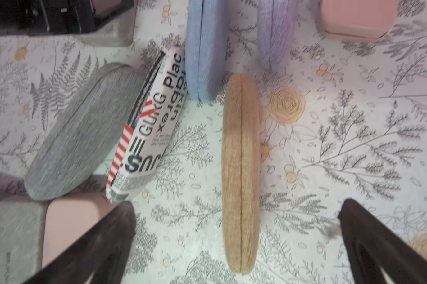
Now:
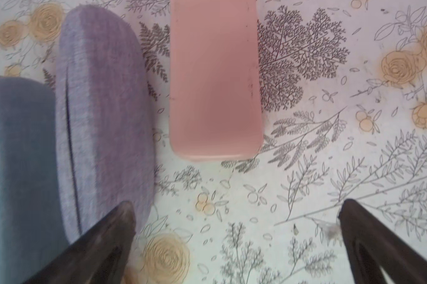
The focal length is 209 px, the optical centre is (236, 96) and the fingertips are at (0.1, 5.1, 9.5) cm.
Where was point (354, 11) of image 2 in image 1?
out of view
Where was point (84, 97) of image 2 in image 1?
out of view
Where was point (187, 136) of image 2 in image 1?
[334, 8]
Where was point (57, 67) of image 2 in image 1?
out of view
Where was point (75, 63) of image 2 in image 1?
out of view
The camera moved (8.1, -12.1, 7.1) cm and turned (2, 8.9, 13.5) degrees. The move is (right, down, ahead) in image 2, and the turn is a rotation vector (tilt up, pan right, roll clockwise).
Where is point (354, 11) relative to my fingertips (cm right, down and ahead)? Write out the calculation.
Match in image 1: out of view, so can't triangulate
Depth ≈ 19.8 cm
Right of the camera ≈ 11.3 cm
Down from the camera ≈ -7.5 cm
Offset = (right, down, depth) - fingertips = (11.3, -7.5, 19.8) - (0.1, 5.1, 9.5) = (11.2, -12.6, 10.3) cm
Between the fingers? no
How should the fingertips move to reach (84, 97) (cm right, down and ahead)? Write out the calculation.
Match in image 1: out of view, so can't triangulate
Depth ≈ 12.0 cm
Right of the camera = (x - centre x) · depth / focal length = (84 - 236) · 12.0 / 209 = -8.7 cm
Down from the camera = (y - centre y) · depth / focal length = (97 - 96) · 12.0 / 209 = 0.1 cm
Offset = (right, down, depth) - fingertips = (-8.7, 0.1, 12.0) - (0.1, 5.1, 9.5) = (-8.8, -5.0, 2.5) cm
Between the fingers? no
